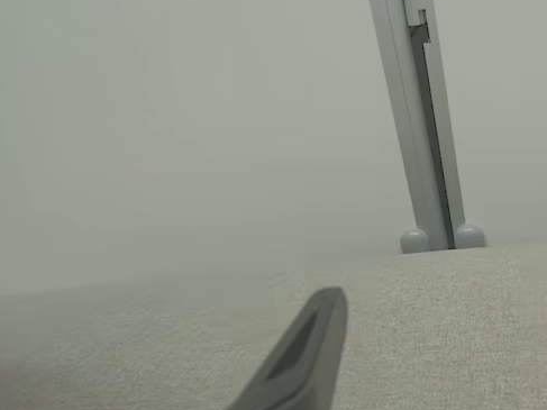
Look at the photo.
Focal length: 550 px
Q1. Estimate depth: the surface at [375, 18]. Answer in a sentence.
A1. Judging by eye, the surface at [375, 18] is 635 mm from the camera.

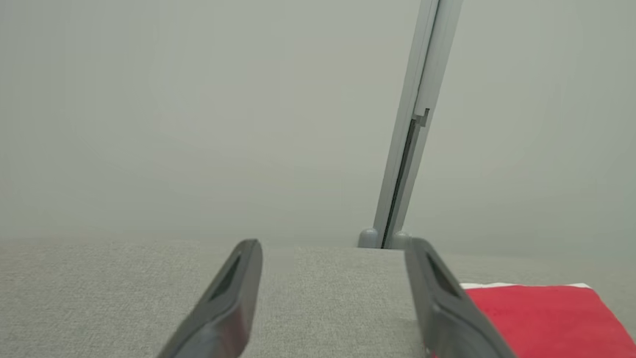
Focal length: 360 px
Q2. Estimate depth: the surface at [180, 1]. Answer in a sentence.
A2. Judging by eye, the surface at [180, 1] is 611 mm from the camera.

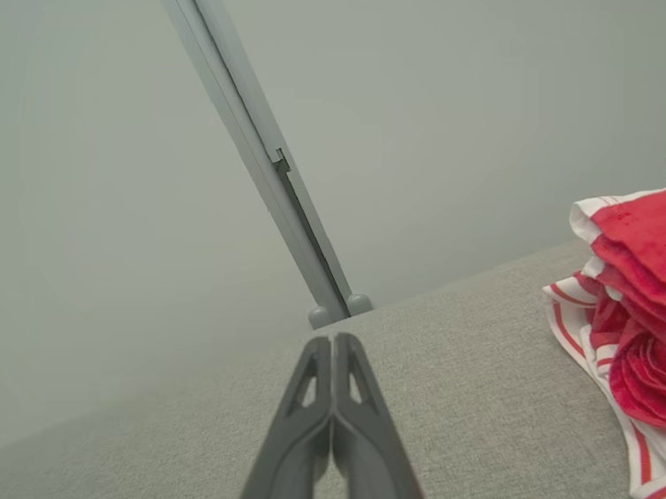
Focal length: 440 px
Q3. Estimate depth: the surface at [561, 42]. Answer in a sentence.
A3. Judging by eye, the surface at [561, 42] is 594 mm from the camera.

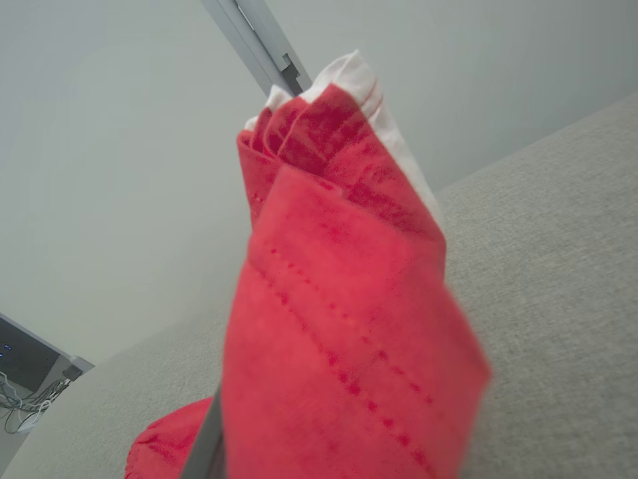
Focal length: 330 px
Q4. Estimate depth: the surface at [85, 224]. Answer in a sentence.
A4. Judging by eye, the surface at [85, 224] is 671 mm from the camera.

